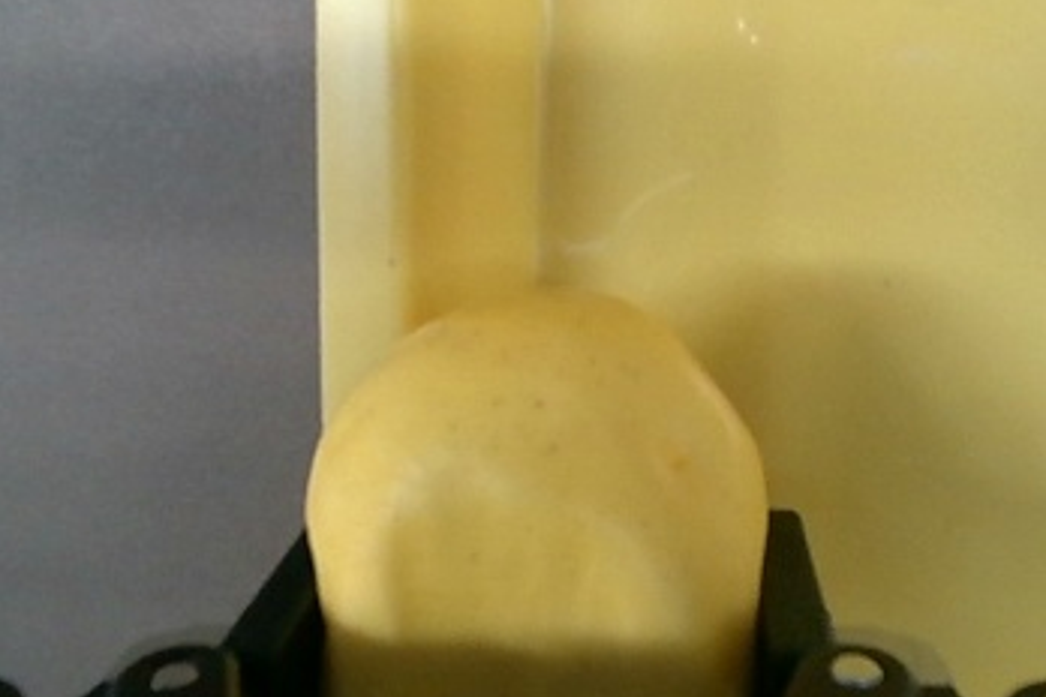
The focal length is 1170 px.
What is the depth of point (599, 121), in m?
0.19
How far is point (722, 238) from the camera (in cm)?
18.5
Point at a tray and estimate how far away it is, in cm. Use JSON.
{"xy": [1023, 10], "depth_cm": 16.7}
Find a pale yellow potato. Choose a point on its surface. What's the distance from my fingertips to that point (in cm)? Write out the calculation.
Where the fingertips would meet: at (555, 621), depth: about 16.4 cm
Pale yellow potato: at (536, 500), depth: about 13.1 cm
Ahead = object depth - fingertip depth = 13.1 - 16.4 = -3.3 cm
Right of the fingertips: about 0.0 cm
Down from the fingertips: about -2.6 cm
Total distance = sqrt(ahead^2 + right^2 + down^2) = sqrt((-3.3)^2 + 0.0^2 + (-2.6)^2) = 4.2 cm
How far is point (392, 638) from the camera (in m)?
0.13
